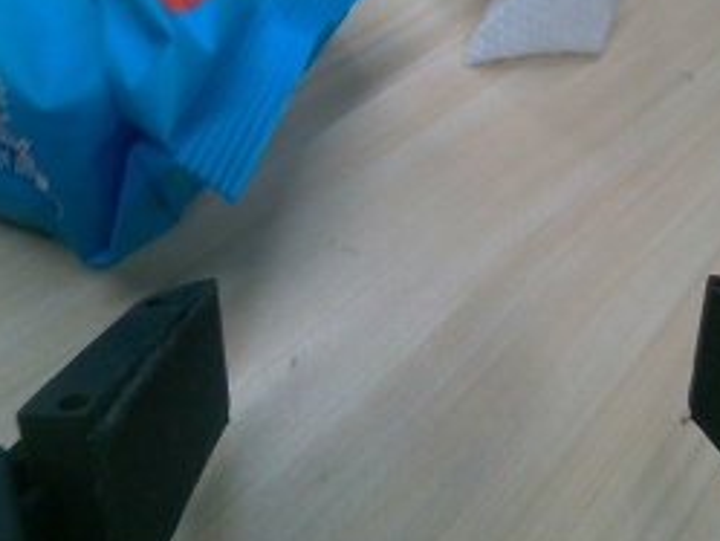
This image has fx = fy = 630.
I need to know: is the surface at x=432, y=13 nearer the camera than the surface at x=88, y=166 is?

no

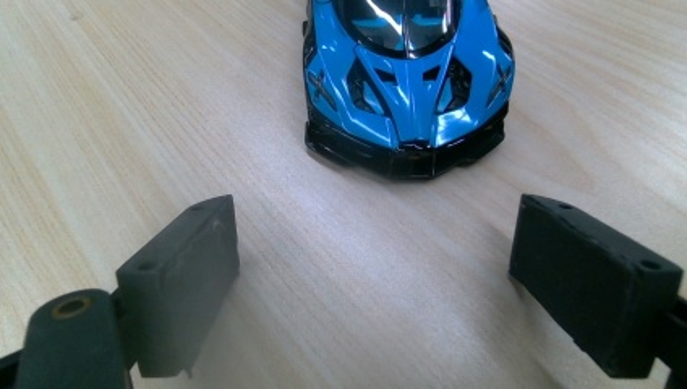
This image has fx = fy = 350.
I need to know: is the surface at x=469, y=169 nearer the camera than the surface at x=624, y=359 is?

no

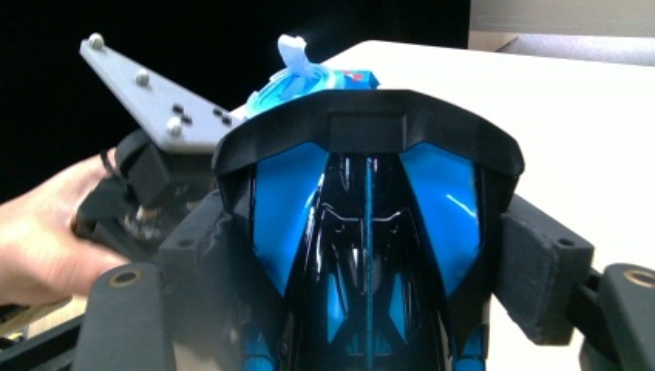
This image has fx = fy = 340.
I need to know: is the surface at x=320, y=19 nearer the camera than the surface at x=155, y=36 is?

no

